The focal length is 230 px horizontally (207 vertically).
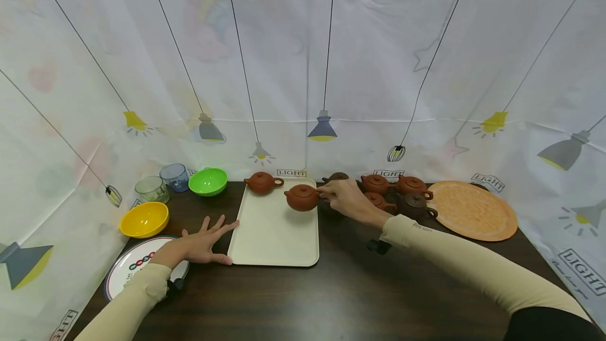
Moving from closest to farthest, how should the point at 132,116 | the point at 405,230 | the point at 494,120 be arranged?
the point at 405,230, the point at 494,120, the point at 132,116

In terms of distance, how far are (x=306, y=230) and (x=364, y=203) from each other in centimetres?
20.3

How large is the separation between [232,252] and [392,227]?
37.1 centimetres

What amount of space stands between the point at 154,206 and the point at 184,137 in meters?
0.230

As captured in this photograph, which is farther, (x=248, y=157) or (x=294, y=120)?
(x=248, y=157)

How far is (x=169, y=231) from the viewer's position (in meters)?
0.638

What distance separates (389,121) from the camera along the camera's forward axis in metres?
0.558

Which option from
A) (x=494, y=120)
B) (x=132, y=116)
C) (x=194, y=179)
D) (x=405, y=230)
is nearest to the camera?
(x=405, y=230)

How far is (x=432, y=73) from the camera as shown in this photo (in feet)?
1.551

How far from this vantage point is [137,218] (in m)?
0.634

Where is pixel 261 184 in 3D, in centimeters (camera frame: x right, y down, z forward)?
(-9.9, 4.3, 69.6)

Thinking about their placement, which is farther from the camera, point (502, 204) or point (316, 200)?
point (502, 204)

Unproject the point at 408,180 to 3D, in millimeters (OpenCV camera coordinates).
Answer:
(316, 27, 650)

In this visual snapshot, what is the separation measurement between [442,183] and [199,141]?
731mm

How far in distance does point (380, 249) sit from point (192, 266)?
17.00 inches

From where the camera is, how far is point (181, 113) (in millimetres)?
593

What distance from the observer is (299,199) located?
55.6 centimetres

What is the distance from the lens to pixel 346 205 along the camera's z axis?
1.538ft

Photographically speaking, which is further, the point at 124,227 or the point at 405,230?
the point at 124,227

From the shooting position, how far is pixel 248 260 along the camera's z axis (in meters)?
0.544

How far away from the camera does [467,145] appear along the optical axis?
601 mm

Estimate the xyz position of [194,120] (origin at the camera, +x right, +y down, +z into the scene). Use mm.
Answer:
(-262, -149, 610)

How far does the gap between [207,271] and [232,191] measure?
264mm
